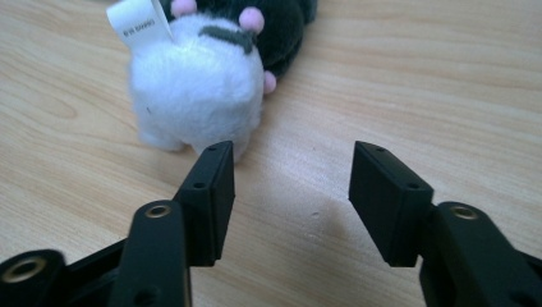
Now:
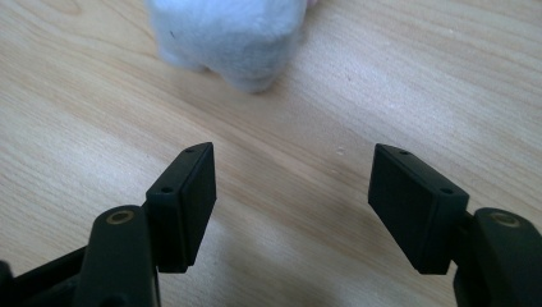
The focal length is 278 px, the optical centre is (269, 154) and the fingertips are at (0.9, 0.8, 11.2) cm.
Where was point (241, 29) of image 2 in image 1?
[205, 98]
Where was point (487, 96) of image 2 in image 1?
[440, 152]
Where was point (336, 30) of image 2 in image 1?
[297, 112]
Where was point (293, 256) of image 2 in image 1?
out of view
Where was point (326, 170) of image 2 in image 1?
[303, 235]
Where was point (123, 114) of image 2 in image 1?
[100, 198]
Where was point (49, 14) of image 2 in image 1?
[47, 119]
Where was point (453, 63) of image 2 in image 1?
[402, 128]
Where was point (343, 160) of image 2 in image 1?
[318, 224]
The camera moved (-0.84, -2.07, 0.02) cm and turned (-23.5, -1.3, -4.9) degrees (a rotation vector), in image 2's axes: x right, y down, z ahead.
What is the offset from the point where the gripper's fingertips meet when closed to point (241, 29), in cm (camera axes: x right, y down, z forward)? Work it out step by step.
Same point in image 1: (205, 98)
Lens distortion: small
Corrected for the turn = (205, 98) rotated by (23.5, 1.3, 4.9) degrees = (211, -46)
Parallax in y = -46 − 29 = -75 px
Pixels from centre = -46 − 154 = -200 px
Depth = (focal length × move down − pixels from centre × move ahead) ÷ parallax = (278 × (-2.07) − (-200) × 0.02) ÷ (-75) = (-575.46 − (-4)) ÷ (-75) = -571.46 ÷ (-75) = 7.6 cm
Right of the camera = (x − centre x) × depth ÷ focal length = (241 − 269) × 7.6 ÷ 278 = -0.8 cm
Down from the camera = (y − centre y) × depth ÷ focal length = (29 − 154) × 7.6 ÷ 278 = -3.4 cm
Offset = (right, down, depth) − fingertips = (-0.8, -3.4, 7.6) − (0.9, 0.8, 11.2) = (-1.7, -4.2, -3.6) cm
Would the fingertips close on that exact spot? no
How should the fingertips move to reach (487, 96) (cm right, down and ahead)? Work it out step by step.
Same point in image 1: (440, 152)
Lens distortion: small
Corrected for the turn = (440, 152) rotated by (23.5, 1.3, 4.9) degrees = (468, 47)
Parallax in y = 47 − 96 = -49 px
Pixels from centre = 47 − 154 = -107 px
Depth = (focal length × move down − pixels from centre × move ahead) ÷ parallax = (278 × (-2.07) − (-107) × 0.02) ÷ (-49) = (-575.46 − (-2.14)) ÷ (-49) = -573.32 ÷ (-49) = 11.7 cm
Right of the camera = (x − centre x) × depth ÷ focal length = (487 − 269) × 11.7 ÷ 278 = 9.2 cm
Down from the camera = (y − centre y) × depth ÷ focal length = (96 − 154) × 11.7 ÷ 278 = -2.4 cm
Offset = (right, down, depth) − fingertips = (9.2, -2.4, 11.7) − (0.9, 0.8, 11.2) = (8.3, -3.2, 0.5) cm
Would the fingertips close on that exact spot? no
